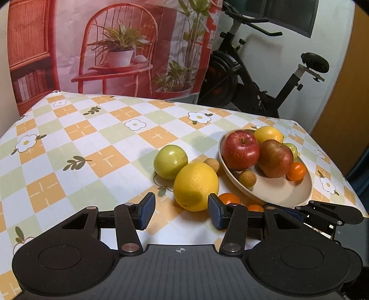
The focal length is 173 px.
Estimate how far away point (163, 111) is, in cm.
39.4
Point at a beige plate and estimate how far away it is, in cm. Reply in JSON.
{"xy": [277, 191], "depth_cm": 25.3}
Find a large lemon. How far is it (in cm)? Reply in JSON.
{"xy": [195, 186], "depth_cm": 18.2}
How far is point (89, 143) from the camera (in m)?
0.27
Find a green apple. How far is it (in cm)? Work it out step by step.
Location: (170, 161)
Edges: (158, 175), (181, 147)
Size in pixels = sqrt((181 - 158)^2 + (175 - 147)^2) = 36 px
Real size: about 4.7 cm
Depth = focal length * real size / size in pixels = 173 * 4.7 / 36 = 22.6 cm
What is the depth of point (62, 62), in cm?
50.0
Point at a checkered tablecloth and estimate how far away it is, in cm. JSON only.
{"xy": [91, 147], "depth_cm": 26.2}
